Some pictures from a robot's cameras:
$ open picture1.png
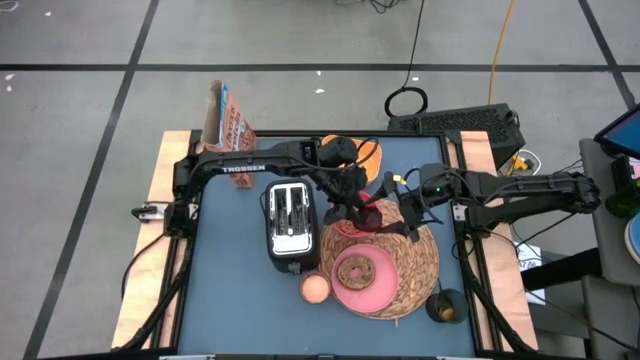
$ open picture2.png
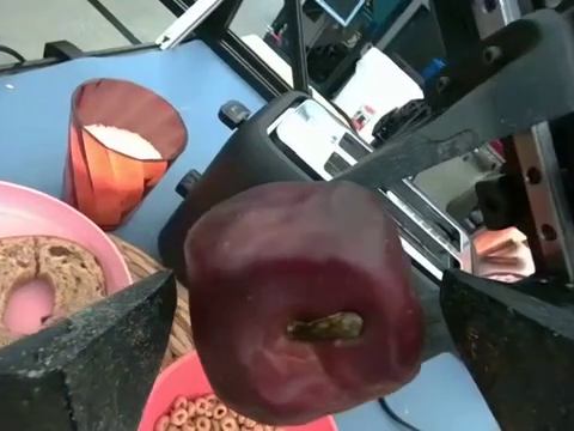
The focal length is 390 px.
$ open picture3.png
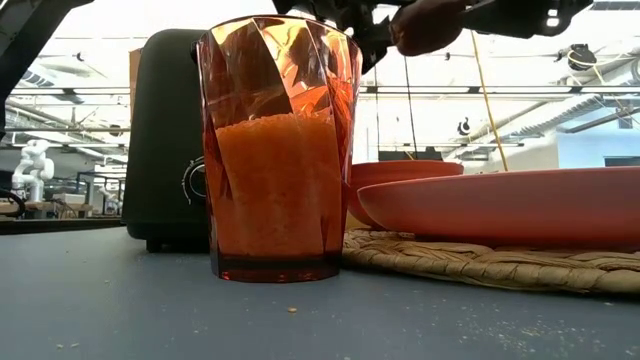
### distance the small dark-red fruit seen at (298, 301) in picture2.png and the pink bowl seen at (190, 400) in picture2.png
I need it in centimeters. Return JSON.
{"answer_cm": 23.3}

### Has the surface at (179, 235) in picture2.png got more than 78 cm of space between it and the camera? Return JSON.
{"answer": false}

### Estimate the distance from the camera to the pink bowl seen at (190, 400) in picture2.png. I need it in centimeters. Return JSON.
{"answer_cm": 27.3}

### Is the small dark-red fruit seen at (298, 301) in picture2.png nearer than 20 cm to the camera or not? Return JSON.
{"answer": true}

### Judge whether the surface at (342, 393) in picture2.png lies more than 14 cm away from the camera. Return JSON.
{"answer": false}

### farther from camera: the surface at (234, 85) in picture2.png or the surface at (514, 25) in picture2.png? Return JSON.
{"answer": "surface at (234, 85) in picture2.png"}

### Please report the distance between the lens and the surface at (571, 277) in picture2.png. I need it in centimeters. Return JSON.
{"answer_cm": 13.4}

